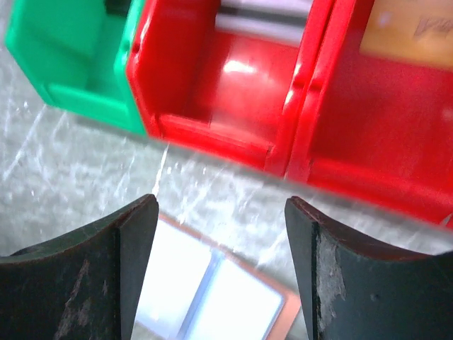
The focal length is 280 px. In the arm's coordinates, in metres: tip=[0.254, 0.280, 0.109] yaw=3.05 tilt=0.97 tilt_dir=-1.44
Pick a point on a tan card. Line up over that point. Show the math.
Tan card: pixel (409, 31)
Where the gripper would land: (262, 193)
Offset right in the picture ≈ 0.114 m
Offset up in the picture ≈ 0.124 m
Picture right, in the arm's axes = (cos(yaw), sin(yaw)) = (cos(3.05), sin(3.05)) = (-0.996, 0.091)
Picture up, in the arm's axes = (-sin(yaw), cos(yaw)) = (-0.091, -0.996)
Move = offset right × picture right + offset up × picture up = 0.114 × (-0.996, 0.091) + 0.124 × (-0.091, -0.996) = (-0.125, -0.113) m
Goal = tip + move = (0.254, 0.280) + (-0.125, -0.113) = (0.129, 0.167) m
Distance to move = √((-0.125)² + (-0.113)²) = 0.169 m
Already lined up (within 0.02 m)? 0.169 ≥ 0.02, so no
